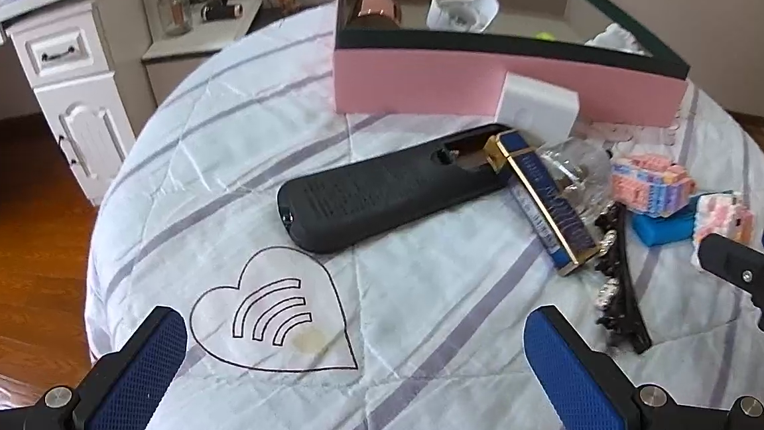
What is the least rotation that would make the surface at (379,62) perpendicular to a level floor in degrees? roughly 4°
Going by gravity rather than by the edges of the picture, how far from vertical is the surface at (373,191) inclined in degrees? roughly 87°
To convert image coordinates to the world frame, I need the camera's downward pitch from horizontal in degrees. roughly 48°
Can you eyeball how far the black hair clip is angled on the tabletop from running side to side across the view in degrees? roughly 83°
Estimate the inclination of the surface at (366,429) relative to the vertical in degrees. roughly 90°
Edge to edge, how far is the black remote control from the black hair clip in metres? roughly 0.054 m
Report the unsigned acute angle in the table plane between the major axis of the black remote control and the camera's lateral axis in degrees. roughly 26°
